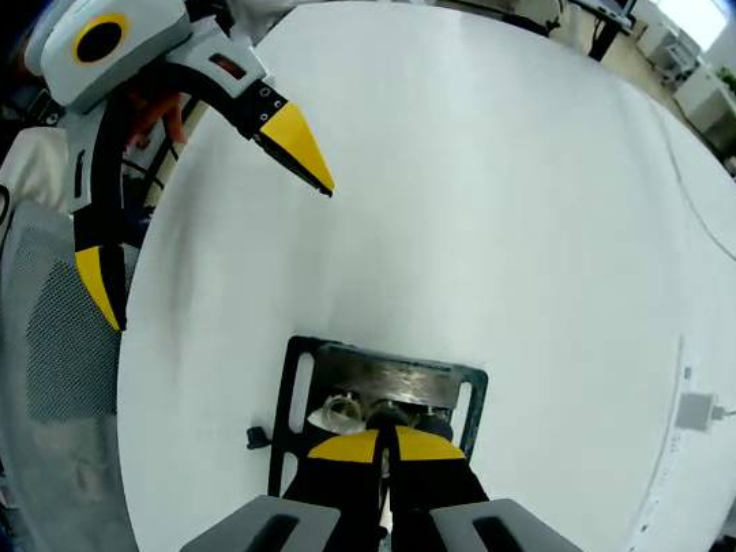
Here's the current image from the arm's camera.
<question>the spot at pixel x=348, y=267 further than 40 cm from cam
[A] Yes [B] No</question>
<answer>B</answer>
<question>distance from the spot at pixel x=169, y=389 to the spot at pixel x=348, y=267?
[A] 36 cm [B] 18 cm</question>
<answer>B</answer>
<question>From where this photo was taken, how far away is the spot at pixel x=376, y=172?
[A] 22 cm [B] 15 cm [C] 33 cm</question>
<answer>A</answer>
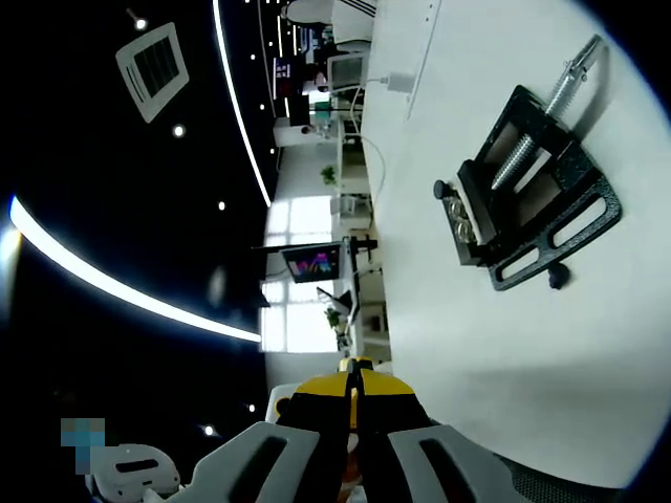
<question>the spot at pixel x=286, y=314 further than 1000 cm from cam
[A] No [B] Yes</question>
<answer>A</answer>
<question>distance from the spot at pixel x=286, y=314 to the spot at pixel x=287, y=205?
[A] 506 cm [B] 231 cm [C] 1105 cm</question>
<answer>B</answer>
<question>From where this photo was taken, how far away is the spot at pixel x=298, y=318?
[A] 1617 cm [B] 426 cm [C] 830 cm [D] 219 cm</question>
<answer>B</answer>
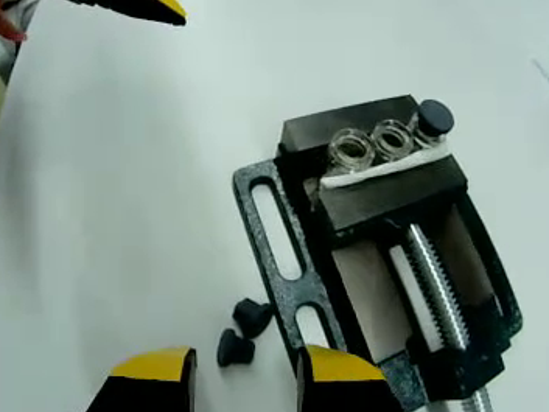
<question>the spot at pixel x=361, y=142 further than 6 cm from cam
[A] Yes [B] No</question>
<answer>A</answer>
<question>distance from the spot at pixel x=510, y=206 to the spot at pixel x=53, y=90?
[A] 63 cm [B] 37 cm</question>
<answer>B</answer>
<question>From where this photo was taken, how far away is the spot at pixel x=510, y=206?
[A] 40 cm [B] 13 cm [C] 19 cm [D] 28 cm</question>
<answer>C</answer>
